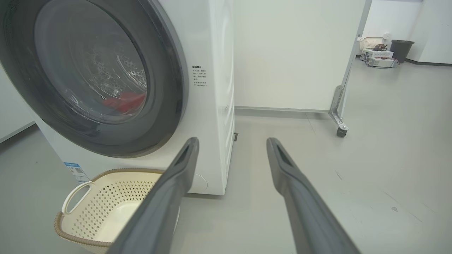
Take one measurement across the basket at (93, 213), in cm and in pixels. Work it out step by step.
Actual span: about 23.7 cm
Edge pixels: (74, 242), (126, 168)
Span in pixels = sqrt((126 - 74)^2 + (242 - 168)^2) = 90 px
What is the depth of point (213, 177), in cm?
56.7
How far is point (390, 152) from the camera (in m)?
0.818
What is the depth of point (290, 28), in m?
0.826
